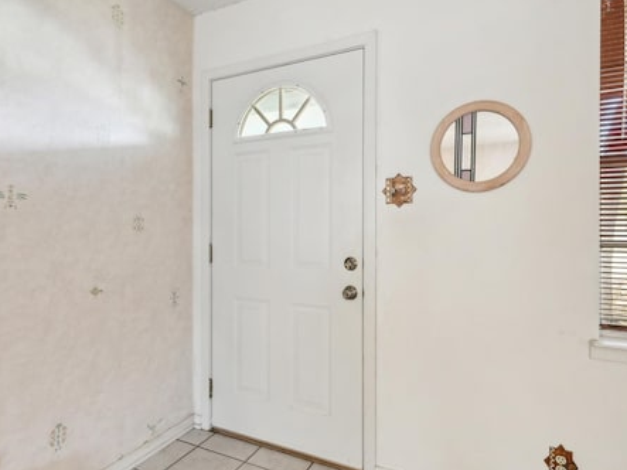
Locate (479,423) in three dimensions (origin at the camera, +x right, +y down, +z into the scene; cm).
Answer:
(69, 80, 174)

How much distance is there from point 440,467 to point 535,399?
20.2 inches

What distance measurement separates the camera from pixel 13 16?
141 centimetres

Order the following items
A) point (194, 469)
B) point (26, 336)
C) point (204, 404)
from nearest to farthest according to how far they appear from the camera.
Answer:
point (26, 336)
point (194, 469)
point (204, 404)

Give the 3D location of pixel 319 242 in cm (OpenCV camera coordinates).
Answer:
(2, 4, 204)

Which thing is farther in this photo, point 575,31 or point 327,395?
point 327,395

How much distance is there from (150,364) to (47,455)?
59cm

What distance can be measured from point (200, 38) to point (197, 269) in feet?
4.54

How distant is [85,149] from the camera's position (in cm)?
170

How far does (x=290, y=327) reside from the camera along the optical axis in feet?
6.93

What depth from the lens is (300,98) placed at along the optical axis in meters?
2.07

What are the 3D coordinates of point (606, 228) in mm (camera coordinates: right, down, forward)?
(1112, -25, 1613)

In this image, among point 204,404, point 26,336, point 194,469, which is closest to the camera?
point 26,336

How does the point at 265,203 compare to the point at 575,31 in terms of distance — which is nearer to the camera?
the point at 575,31

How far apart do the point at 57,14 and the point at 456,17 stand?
5.58 feet

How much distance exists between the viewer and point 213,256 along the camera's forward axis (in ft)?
7.55

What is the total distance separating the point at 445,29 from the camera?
1.77m

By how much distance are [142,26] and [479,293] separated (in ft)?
6.85

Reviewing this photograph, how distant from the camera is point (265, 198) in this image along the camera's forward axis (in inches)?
84.5

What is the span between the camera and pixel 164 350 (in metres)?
2.15

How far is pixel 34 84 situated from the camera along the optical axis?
1490mm

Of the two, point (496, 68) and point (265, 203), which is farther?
point (265, 203)

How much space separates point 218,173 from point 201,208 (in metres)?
0.24
